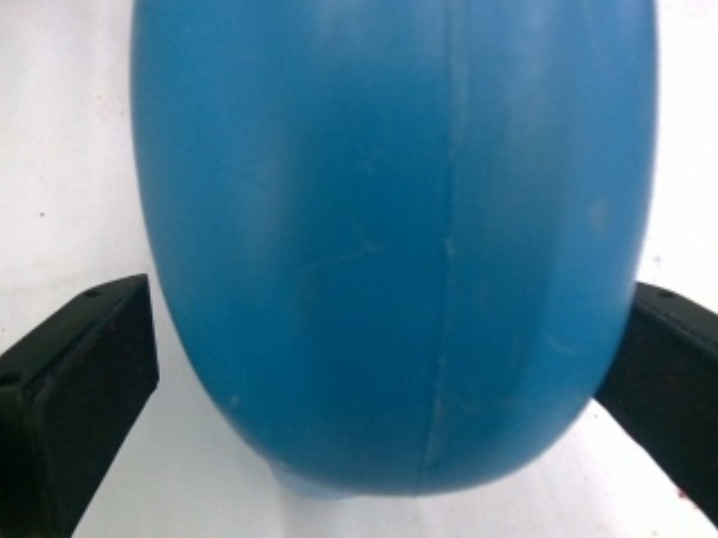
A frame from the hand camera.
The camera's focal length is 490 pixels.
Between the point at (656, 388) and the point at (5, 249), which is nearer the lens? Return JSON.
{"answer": "point at (656, 388)"}
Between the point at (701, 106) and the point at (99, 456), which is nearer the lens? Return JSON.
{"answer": "point at (99, 456)"}
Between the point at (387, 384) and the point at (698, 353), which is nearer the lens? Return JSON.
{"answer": "point at (387, 384)"}
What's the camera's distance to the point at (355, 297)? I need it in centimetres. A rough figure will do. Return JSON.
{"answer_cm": 3}
